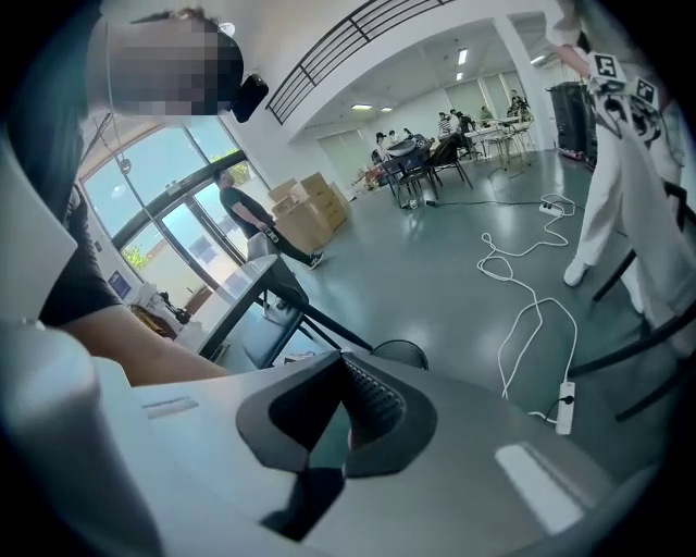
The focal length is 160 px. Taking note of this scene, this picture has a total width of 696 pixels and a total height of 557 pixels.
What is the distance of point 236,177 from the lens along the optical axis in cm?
288.2

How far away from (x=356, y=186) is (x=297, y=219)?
360.2 cm

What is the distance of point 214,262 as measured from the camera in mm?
2724

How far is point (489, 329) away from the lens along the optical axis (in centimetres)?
56.7

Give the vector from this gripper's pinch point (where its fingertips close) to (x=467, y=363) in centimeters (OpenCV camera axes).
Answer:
(49.7, 30.7, 42.6)

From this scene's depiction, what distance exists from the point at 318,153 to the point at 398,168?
3187 millimetres

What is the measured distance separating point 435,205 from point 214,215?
3.762 meters

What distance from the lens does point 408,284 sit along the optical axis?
3.404 feet

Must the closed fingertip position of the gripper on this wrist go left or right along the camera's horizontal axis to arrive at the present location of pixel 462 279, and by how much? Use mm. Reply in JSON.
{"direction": "right", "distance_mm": 672}

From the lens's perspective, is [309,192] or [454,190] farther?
[309,192]

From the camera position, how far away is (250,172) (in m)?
3.083

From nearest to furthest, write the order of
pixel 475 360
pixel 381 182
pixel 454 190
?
pixel 475 360 < pixel 454 190 < pixel 381 182

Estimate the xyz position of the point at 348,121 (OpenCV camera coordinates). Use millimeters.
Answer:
(94, -5496, 4630)

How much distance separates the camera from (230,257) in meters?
2.940

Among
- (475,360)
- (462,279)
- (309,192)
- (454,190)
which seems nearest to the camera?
(475,360)

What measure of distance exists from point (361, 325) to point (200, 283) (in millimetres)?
3203

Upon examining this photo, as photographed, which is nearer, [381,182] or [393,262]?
[393,262]

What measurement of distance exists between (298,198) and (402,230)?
1744 mm

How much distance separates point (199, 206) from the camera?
95.82 inches

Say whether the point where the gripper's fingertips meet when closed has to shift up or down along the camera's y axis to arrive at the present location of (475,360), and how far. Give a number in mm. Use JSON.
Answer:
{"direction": "down", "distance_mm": 292}

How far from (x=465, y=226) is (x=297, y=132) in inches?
160.45

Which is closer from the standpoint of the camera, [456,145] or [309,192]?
[456,145]

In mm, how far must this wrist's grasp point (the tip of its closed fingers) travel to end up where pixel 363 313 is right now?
983

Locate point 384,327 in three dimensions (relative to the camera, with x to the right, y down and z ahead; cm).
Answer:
(21.7, 29.9, 89.5)

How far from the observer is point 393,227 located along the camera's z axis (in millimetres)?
1743

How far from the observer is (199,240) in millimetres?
2502

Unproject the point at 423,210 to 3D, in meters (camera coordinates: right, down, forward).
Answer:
(0.862, -0.717, 1.666)
